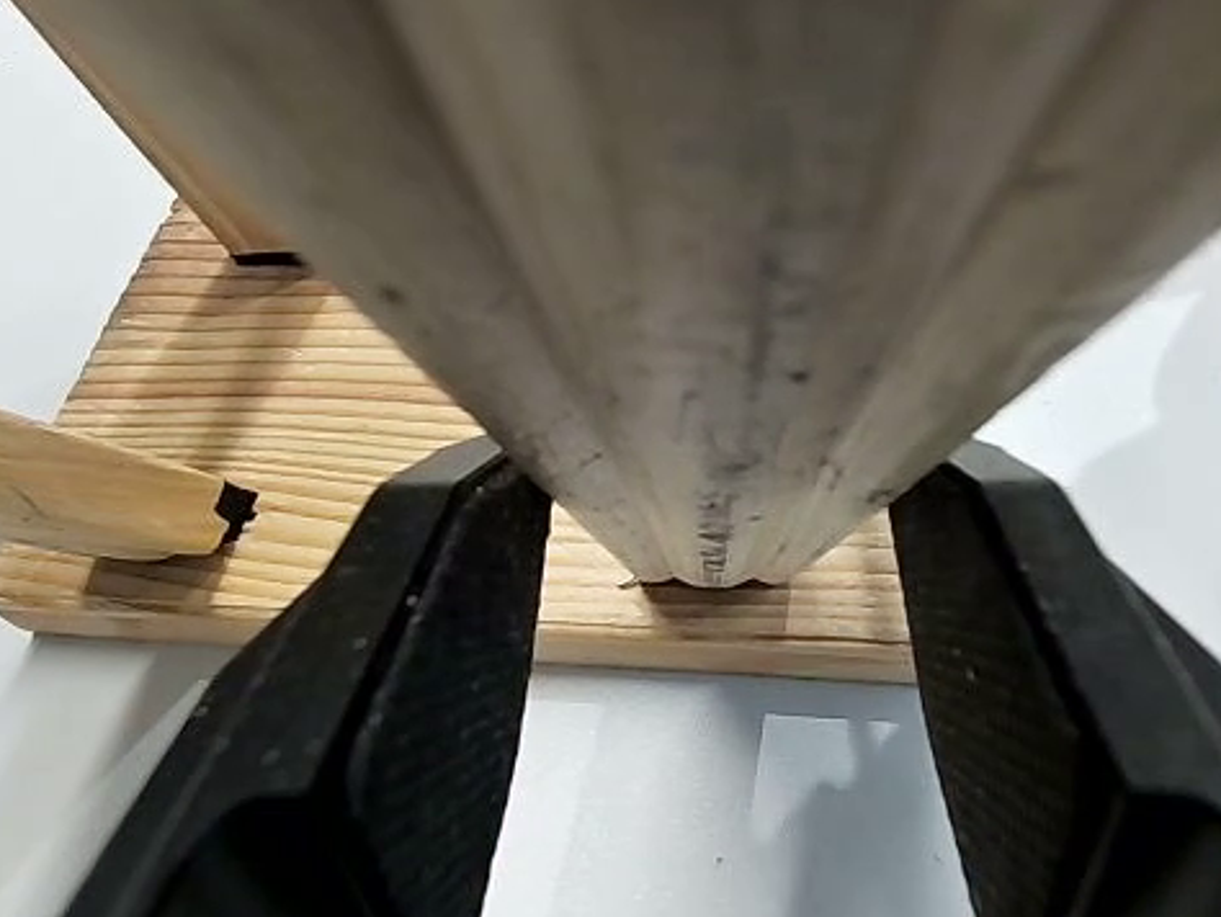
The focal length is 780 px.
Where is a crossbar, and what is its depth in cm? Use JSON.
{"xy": [3, 467], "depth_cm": 13.0}
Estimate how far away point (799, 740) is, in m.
0.166
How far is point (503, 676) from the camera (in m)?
0.078
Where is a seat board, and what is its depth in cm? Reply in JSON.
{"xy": [287, 369], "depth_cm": 19.9}
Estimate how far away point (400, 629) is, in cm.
6.1
